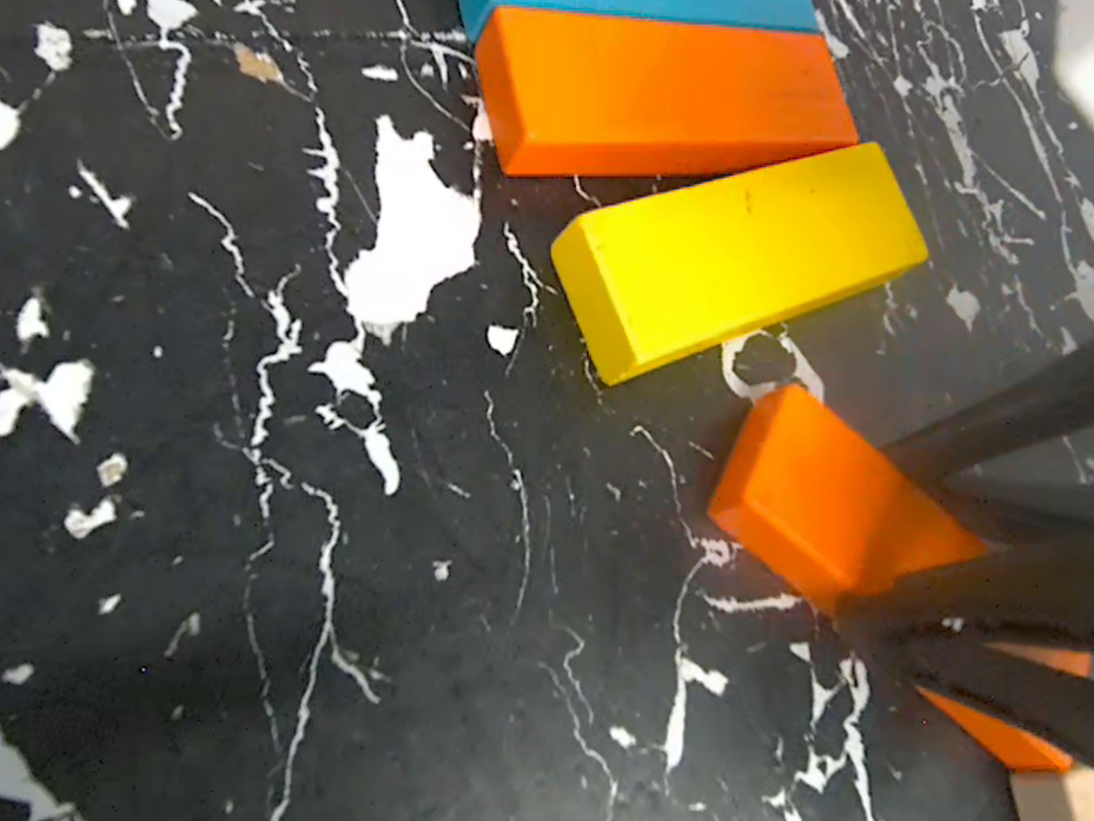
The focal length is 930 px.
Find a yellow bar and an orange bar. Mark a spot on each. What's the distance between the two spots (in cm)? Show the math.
Yellow bar: at (684, 268), depth ≈ 18.5 cm
Orange bar: at (611, 96), depth ≈ 19.2 cm
Offset in the image plane ≈ 3.7 cm
Depth offset = 19.2 − 18.5 = 0.7 cm
Straight-line distance = √(offset in the image plane² + depth offset²) = √(3.7² + 0.7²) = 3.8 cm
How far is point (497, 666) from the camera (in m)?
0.158
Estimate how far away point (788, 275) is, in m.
0.197
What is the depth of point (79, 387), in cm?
14.3
